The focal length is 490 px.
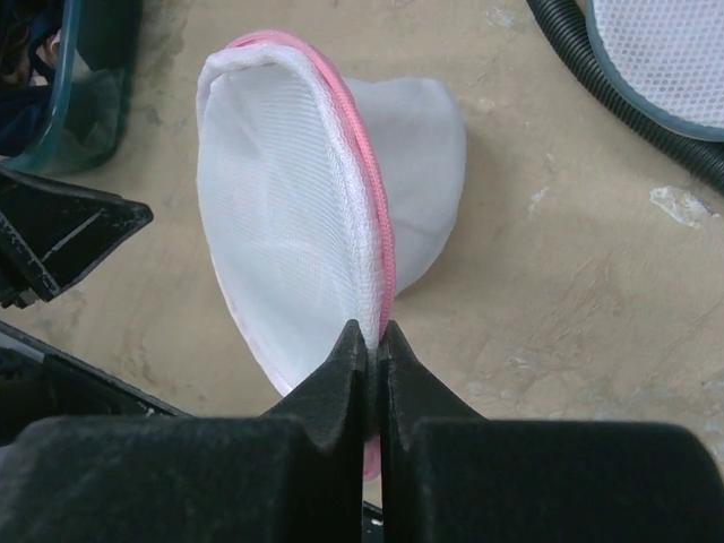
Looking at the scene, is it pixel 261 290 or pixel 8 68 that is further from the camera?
pixel 8 68

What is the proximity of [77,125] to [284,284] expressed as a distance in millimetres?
373

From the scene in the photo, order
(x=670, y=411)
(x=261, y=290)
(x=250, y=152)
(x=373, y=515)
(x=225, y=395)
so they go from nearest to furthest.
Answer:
(x=373, y=515)
(x=250, y=152)
(x=261, y=290)
(x=670, y=411)
(x=225, y=395)

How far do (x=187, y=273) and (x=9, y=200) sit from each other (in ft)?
0.65

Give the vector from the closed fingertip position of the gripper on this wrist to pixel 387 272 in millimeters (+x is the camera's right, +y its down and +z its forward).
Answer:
(3, -18, -31)

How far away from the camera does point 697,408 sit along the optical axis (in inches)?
10.41

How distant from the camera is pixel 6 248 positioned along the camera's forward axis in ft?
0.83

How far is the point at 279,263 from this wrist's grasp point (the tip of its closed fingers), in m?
0.07

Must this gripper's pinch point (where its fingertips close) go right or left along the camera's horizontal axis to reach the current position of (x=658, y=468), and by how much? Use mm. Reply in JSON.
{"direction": "right", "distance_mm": 16}

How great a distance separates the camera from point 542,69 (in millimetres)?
321

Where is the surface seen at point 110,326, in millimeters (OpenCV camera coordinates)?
(-248, 54, 490)

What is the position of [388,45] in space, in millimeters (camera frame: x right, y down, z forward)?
(20, -172, 376)

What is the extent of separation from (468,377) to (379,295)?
0.745ft

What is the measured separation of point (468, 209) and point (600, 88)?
107 mm

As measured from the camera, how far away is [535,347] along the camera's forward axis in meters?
0.31

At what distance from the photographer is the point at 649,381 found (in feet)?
0.91

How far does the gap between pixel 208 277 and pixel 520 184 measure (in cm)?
27.3

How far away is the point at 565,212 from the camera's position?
30.6cm

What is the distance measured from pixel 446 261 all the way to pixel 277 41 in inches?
8.78

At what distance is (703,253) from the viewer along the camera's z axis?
27.0 cm

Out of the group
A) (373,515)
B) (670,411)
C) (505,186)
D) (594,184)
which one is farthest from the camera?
(505,186)

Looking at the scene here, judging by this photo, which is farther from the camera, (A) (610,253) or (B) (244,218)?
(A) (610,253)

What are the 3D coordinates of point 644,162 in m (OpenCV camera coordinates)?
(0.169, -0.066, 0.288)

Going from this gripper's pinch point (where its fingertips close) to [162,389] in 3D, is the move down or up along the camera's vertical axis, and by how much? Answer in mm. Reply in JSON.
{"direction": "down", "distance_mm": 90}

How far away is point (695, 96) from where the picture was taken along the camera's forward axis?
24.2cm

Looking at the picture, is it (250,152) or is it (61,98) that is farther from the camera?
(61,98)

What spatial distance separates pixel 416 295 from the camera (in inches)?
13.64
